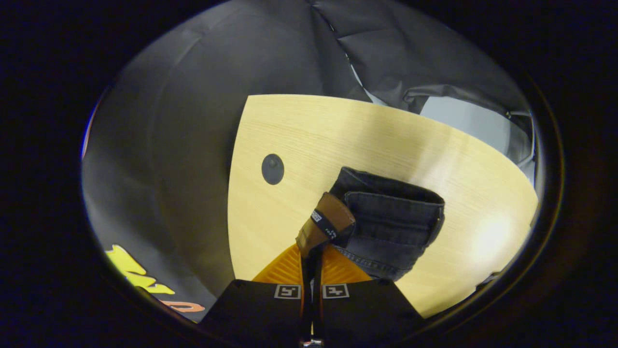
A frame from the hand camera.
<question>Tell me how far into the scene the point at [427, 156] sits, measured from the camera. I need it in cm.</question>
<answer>About 15.2 cm</answer>
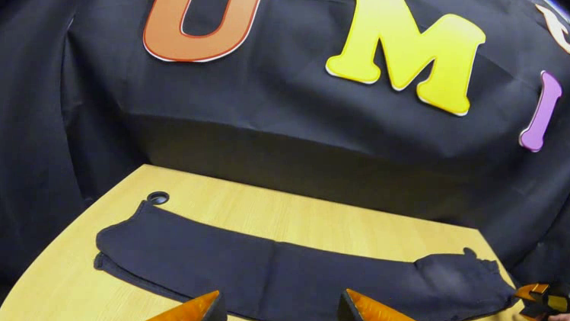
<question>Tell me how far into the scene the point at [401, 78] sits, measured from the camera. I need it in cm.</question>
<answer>About 41.8 cm</answer>
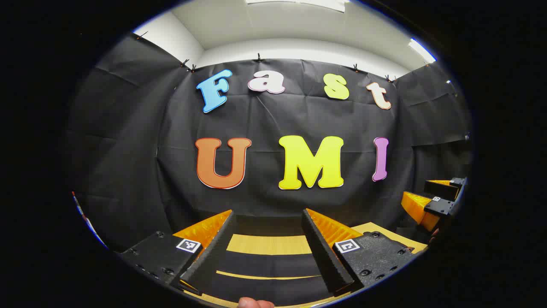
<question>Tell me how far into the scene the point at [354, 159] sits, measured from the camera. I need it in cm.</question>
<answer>About 63.1 cm</answer>
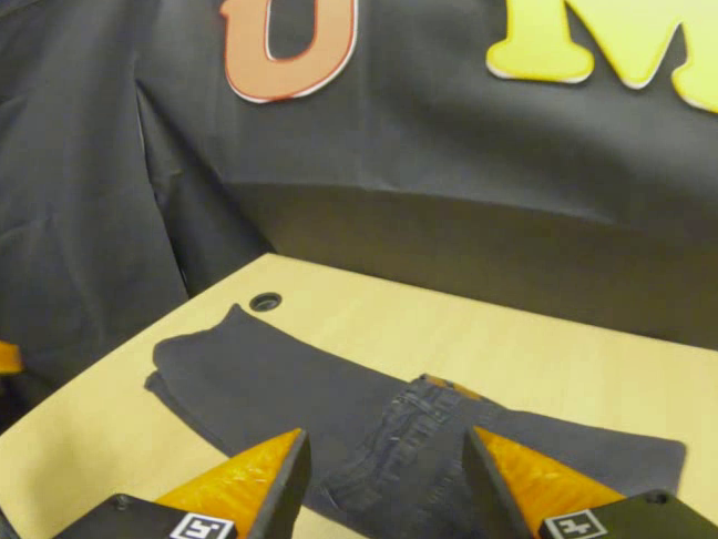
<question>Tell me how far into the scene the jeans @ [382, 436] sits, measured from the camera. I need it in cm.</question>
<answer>About 25.6 cm</answer>
